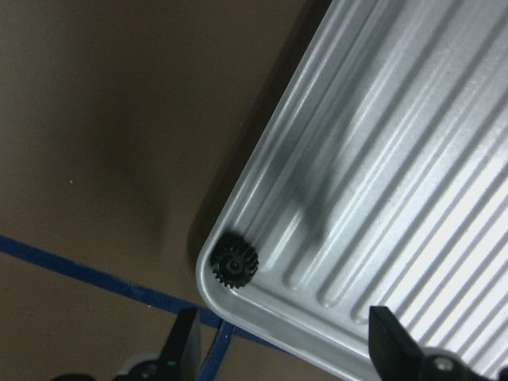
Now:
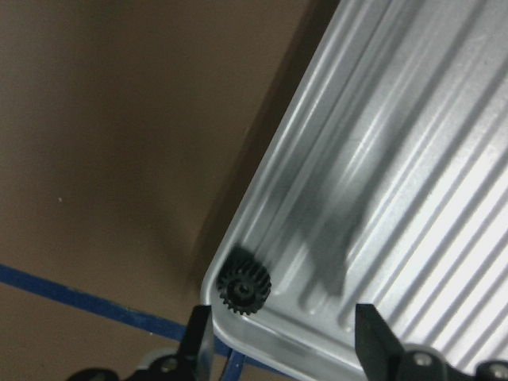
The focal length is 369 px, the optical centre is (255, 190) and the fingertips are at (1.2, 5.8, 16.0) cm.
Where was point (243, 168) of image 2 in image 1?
[237, 158]
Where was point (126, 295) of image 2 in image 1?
[127, 270]
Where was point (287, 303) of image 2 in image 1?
[272, 280]
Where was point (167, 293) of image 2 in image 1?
[165, 269]
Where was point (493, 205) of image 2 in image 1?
[453, 197]
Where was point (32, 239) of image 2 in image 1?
[43, 217]
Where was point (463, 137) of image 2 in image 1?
[428, 137]
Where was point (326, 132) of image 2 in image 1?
[311, 128]
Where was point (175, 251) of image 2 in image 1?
[174, 230]
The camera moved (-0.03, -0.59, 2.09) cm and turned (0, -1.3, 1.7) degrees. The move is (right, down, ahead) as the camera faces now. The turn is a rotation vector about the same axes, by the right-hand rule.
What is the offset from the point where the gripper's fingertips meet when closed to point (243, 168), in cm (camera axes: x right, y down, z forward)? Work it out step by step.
In image 1: (237, 158)
Lens distortion: small
With the camera's turn undone = (237, 158) rotated by (0, 1.3, -1.7) degrees = (244, 158)
Shift in y = 158 − 168 = -10 px
Pixels from centre = 158 − 190 = -32 px
Depth = (focal length × move down − pixels from centre × move ahead) / shift = (369 × (-0.59) − (-32) × 2.09) / (-10) = (-217.71 − (-66.88)) / (-10) = -150.83 / (-10) = 15.1 cm
Right of the camera = (x − centre x) × depth / focal length = (243 − 255) × 15.1 / 369 = -0.5 cm
Down from the camera = (y − centre y) × depth / focal length = (168 − 190) × 15.1 / 369 = -0.9 cm
Offset = (right, down, depth) − fingertips = (-0.5, -0.9, 15.1) − (1.2, 5.8, 16.0) = (-1.7, -6.7, -0.9) cm
Between the fingers? no
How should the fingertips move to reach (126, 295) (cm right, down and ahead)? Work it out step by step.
In image 1: (127, 270)
Lens distortion: small
With the camera's turn undone = (127, 270) rotated by (0, 1.3, -1.7) degrees = (139, 273)
Shift in y = 273 − 295 = -22 px
Pixels from centre = 273 − 190 = 83 px
Depth = (focal length × move down − pixels from centre × move ahead) / shift = (369 × (-0.59) − 83 × 2.09) / (-22) = (-217.71 − 173.47) / (-22) = -391.18 / (-22) = 17.8 cm
Right of the camera = (x − centre x) × depth / focal length = (126 − 255) × 17.8 / 369 = -6.2 cm
Down from the camera = (y − centre y) × depth / focal length = (295 − 190) × 17.8 / 369 = 5.1 cm
Offset = (right, down, depth) − fingertips = (-6.2, 5.1, 17.8) − (1.2, 5.8, 16.0) = (-7.4, -0.7, 1.8) cm
Between the fingers? no
